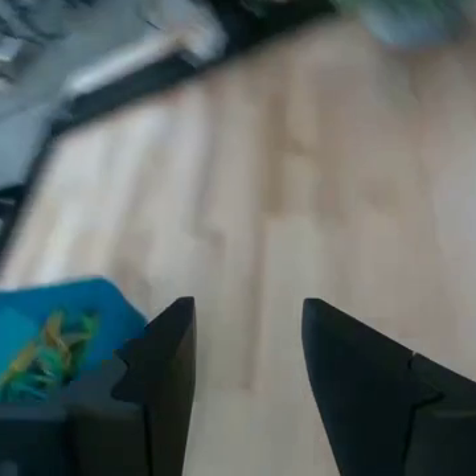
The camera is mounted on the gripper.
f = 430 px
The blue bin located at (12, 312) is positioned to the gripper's left.
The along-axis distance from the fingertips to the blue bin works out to 300 mm.
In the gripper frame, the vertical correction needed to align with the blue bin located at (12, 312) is 169 mm down.
